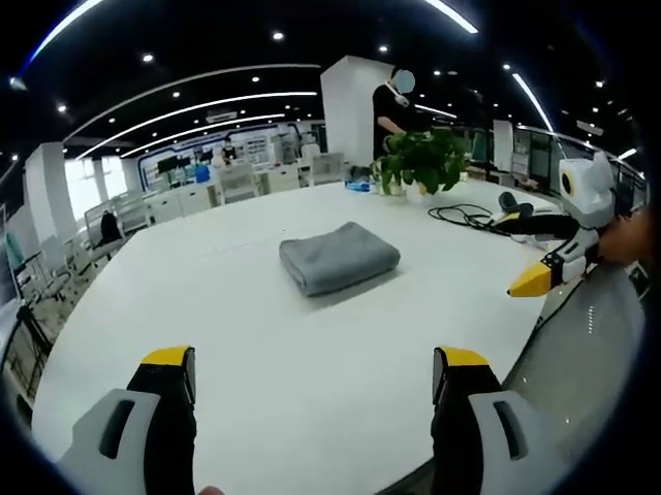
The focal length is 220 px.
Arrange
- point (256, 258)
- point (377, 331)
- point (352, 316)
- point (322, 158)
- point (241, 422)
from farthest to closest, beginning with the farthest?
point (322, 158) → point (256, 258) → point (352, 316) → point (377, 331) → point (241, 422)

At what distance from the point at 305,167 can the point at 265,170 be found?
0.545m

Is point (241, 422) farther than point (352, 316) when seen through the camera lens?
No

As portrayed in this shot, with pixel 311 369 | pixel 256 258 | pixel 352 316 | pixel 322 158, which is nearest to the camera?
pixel 311 369

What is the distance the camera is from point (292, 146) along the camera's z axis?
11.173 ft

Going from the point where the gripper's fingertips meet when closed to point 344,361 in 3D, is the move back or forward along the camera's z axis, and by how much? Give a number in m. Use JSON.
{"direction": "forward", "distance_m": 0.106}

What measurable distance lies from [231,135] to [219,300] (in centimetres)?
688.9

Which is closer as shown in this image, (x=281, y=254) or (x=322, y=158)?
(x=281, y=254)

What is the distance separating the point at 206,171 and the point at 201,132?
3769mm

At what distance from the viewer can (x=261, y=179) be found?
8.929 feet

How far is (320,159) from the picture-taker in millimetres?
2732

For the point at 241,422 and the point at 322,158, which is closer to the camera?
the point at 241,422

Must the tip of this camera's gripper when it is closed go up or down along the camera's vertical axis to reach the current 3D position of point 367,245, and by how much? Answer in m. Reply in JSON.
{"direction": "up", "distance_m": 0.060}

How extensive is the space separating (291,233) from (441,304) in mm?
422

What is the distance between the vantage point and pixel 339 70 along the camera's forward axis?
9.774ft

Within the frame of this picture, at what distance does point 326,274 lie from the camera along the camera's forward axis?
33.3 centimetres

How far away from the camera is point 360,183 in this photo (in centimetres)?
100.4

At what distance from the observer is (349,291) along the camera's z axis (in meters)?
0.347

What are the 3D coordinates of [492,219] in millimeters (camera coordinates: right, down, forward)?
(519, -100, 526)

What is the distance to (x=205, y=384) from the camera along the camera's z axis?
0.645ft

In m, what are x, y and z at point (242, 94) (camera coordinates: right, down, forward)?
(-1.962, -3.755, 3.969)

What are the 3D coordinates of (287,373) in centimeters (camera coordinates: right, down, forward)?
(-4.1, 13.8, 21.8)

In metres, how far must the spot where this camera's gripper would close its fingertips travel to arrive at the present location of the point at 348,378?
0.124

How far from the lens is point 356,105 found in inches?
116.35

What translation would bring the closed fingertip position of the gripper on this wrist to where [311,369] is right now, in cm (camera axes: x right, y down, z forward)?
(-1.2, 8.3, 9.8)

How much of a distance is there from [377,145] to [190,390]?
6.209 feet

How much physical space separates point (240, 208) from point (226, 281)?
0.610 meters
